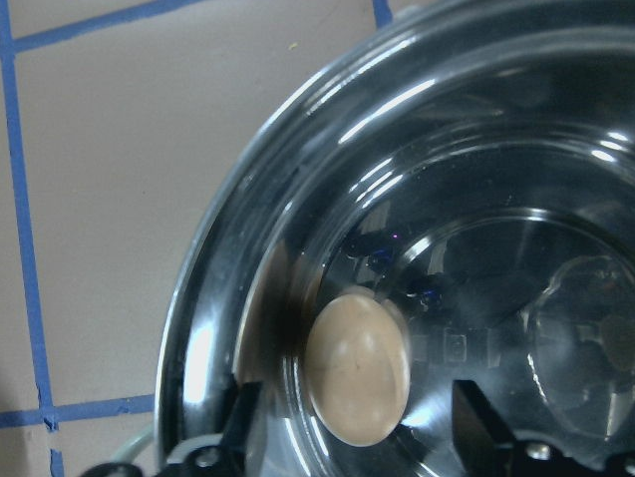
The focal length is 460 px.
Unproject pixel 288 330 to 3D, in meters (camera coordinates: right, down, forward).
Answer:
(-0.012, 0.039, 0.193)

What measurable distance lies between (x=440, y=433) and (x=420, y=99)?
0.503 ft

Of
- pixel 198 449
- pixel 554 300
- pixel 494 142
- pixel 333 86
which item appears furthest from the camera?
pixel 554 300

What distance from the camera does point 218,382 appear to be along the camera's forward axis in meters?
0.146

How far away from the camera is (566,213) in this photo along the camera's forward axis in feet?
0.682

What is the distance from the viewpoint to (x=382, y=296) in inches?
9.03

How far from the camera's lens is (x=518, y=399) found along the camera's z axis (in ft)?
0.705

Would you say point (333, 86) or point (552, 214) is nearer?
point (333, 86)

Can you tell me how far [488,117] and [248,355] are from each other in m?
0.125

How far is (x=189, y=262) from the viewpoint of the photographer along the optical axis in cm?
14.3

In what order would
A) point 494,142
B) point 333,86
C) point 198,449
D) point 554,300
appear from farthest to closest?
point 554,300
point 494,142
point 333,86
point 198,449

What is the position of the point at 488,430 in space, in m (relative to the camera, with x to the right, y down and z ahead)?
(0.045, 0.051, 0.122)

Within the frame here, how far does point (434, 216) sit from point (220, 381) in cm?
12.4

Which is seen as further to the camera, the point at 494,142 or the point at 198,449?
the point at 494,142

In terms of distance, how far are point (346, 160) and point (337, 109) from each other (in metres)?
0.022

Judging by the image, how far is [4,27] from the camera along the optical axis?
0.993 ft

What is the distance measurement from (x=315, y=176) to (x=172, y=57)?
170 mm

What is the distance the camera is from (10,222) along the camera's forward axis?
0.297 meters

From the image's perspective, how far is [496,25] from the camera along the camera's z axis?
0.140 m

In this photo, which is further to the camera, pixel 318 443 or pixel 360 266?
pixel 360 266

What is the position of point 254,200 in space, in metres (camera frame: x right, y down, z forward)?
(-0.021, -0.013, 0.154)

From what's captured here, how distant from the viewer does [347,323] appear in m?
0.192

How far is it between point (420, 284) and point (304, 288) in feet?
0.193
